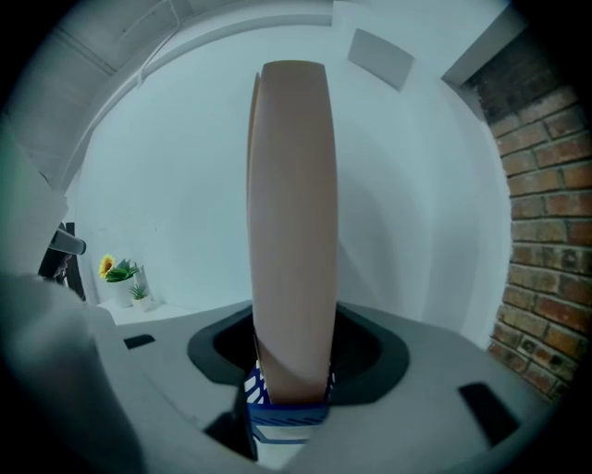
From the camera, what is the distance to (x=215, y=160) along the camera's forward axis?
31.7 cm

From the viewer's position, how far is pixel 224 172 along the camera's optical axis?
317 millimetres

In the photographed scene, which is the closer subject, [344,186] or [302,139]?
[302,139]

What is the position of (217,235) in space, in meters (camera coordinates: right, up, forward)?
(-0.199, -0.001, 0.322)

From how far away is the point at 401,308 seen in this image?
310mm

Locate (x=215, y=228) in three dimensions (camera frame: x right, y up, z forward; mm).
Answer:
(-204, 17, 322)

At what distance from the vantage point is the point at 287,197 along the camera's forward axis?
0.220ft

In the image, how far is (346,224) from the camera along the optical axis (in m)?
0.310

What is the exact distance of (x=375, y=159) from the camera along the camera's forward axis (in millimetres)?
302

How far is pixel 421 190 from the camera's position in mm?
299

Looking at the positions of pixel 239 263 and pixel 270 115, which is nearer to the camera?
pixel 270 115

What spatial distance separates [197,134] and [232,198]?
26.1 cm

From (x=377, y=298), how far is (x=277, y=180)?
0.380 metres

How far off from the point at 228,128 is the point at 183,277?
1.461 feet

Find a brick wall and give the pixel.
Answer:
(546, 232)

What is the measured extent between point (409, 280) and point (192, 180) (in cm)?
65.3

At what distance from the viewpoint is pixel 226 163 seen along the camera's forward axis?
0.316 m
